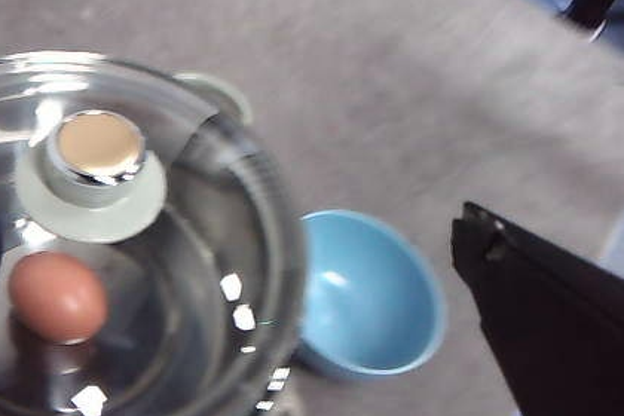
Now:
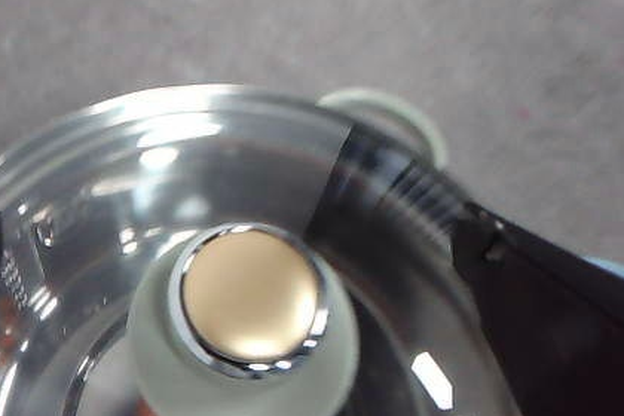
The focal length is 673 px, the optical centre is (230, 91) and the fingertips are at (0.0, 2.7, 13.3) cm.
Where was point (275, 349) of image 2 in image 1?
[110, 173]
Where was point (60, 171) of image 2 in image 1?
out of view
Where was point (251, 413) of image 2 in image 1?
[94, 218]
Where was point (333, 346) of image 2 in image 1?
[147, 191]
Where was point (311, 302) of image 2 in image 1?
[133, 157]
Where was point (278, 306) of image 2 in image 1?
[114, 156]
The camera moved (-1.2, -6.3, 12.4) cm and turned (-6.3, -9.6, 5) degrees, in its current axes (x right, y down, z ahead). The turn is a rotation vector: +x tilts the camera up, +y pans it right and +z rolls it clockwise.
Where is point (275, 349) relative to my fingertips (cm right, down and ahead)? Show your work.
Match in image 1: (110, 173)
Lens distortion: small
Corrected for the turn = (110, 173) rotated by (6.3, 9.6, -5) degrees = (229, 103)
Parallax in y = 103 − 349 = -246 px
Pixels from centre = 103 − 91 = 12 px
Depth = (focal length × move down − pixels from centre × move ahead) ÷ parallax = (673 × (-6.3) − 12 × 12.4) ÷ (-246) = (-4239.9 − 148.8) ÷ (-246) = -4388.7 ÷ (-246) = 17.8 cm
Right of the camera = (x − centre x) × depth ÷ focal length = (275 − 230) × 17.8 ÷ 673 = 1.2 cm
Down from the camera = (y − centre y) × depth ÷ focal length = (349 − 91) × 17.8 ÷ 673 = 6.8 cm
From the fingertips = (right, down, depth) − fingertips = (1.2, 6.8, 17.8) − (0.0, 2.7, 13.3) = (1.2, 4.1, 4.5) cm
Between the fingers? no
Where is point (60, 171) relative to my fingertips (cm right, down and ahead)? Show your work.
Match in image 1: out of view, so can't triangulate
Estimated depth ≈ 27.9 cm
Right of the camera = (x − centre x) × depth ÷ focal length = (60 − 230) × 27.9 ÷ 673 = -7.0 cm
Down from the camera = (y − centre y) × depth ÷ focal length = (171 − 91) × 27.9 ÷ 673 = 3.3 cm
From the fingertips = (right, down, depth) − fingertips = (-7.0, 3.3, 27.9) − (0.0, 2.7, 13.3) = (-7.0, 0.6, 14.6) cm
Between the fingers? no
